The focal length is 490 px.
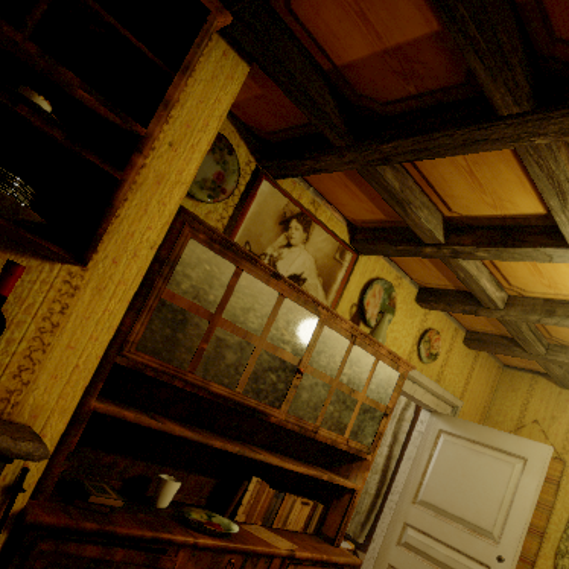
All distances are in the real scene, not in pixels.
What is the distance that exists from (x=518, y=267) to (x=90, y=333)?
2301mm

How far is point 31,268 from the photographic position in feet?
5.72

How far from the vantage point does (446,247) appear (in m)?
2.71

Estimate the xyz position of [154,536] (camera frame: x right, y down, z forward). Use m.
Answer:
(-0.52, 1.02, 1.95)

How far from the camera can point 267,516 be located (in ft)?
8.89

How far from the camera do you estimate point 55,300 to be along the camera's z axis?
5.86 ft

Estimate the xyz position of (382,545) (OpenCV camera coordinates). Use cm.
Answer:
(84, 224, 385)

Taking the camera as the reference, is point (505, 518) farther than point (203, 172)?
Yes

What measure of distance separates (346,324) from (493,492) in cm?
198

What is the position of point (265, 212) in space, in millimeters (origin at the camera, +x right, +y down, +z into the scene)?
(-85, -395, 2925)

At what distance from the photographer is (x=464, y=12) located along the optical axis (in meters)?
1.42

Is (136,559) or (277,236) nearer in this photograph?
(136,559)

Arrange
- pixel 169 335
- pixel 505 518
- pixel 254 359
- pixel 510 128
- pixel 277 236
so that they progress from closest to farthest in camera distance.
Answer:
pixel 510 128
pixel 169 335
pixel 254 359
pixel 277 236
pixel 505 518

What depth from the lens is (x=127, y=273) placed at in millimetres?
1921

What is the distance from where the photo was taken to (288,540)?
8.40 ft

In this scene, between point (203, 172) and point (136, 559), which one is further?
point (203, 172)

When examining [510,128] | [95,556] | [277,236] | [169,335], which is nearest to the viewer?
[510,128]

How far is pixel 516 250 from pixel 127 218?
5.91ft

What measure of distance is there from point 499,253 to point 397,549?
8.85 feet

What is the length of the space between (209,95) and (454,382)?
3.25 m

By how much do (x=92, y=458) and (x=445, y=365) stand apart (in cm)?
293

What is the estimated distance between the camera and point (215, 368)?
2.24m

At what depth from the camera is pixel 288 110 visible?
98.6 inches
